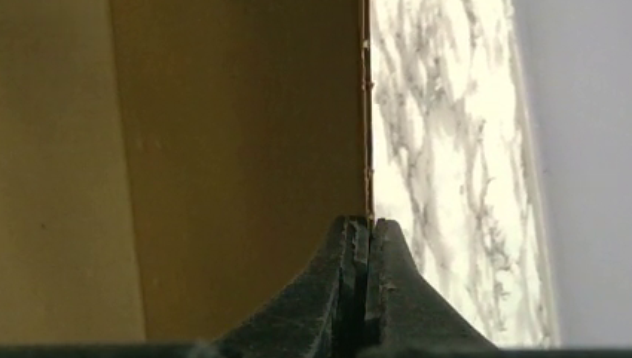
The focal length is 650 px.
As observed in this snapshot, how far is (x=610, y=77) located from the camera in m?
0.574

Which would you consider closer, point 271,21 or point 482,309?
point 271,21

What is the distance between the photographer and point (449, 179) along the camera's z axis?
19.54 inches

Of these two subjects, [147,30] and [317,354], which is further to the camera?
[147,30]

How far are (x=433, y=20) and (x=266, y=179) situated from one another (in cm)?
31.5

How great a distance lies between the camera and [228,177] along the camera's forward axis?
0.204m

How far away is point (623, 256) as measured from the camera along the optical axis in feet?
2.094

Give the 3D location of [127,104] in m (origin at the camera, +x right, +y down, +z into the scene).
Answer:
(-0.060, -0.024, 0.217)

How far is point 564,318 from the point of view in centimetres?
71.4

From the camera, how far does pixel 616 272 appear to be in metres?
0.650

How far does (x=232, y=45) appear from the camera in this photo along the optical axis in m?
0.192

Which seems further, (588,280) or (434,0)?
(588,280)

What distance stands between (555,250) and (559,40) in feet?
0.764

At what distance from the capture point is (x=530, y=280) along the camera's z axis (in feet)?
2.078

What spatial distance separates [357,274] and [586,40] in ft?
1.801

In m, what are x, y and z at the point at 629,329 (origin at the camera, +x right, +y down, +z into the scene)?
(0.338, 0.163, 0.667)

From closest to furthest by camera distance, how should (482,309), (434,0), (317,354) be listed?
(317,354), (434,0), (482,309)

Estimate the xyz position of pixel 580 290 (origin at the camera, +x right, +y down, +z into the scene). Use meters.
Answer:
(0.291, 0.123, 0.686)

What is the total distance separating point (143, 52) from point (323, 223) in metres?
0.079

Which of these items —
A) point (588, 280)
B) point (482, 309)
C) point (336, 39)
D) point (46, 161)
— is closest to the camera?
point (336, 39)

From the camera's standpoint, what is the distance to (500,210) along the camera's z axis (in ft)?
1.880

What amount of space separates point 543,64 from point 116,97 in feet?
1.624
